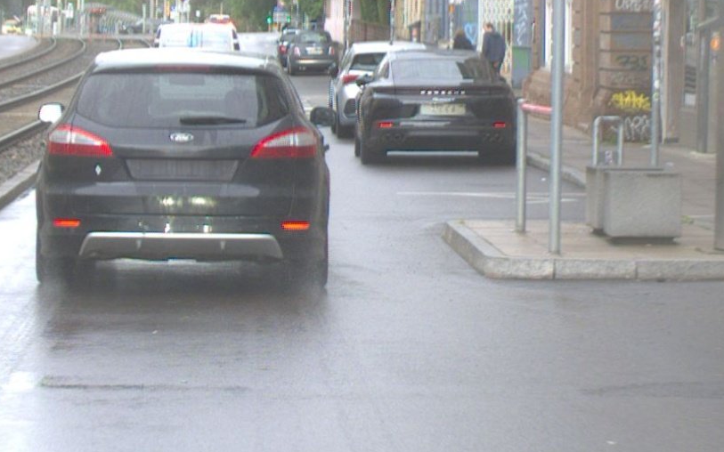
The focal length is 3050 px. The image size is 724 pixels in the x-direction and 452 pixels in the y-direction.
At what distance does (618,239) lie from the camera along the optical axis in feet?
75.0

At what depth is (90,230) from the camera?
17643mm

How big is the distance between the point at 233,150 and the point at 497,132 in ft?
64.7

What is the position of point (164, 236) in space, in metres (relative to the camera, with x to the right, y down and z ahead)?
(-1.13, 0.06, 17.52)

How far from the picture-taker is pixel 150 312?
57.9 ft

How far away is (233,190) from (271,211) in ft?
0.82

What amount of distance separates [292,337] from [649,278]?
4225 millimetres

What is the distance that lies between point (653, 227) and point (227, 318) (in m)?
5.20

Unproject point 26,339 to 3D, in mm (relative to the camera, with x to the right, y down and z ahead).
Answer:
(-1724, 578, 15661)

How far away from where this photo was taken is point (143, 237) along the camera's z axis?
17558 mm

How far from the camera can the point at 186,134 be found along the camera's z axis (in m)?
17.5

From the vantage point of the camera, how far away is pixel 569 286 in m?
19.9

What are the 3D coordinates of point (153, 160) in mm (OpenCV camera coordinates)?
(-1205, -376, 17613)

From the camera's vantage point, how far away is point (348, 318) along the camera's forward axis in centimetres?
1764

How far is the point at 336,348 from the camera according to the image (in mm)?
15547

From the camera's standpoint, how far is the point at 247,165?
17.6 metres
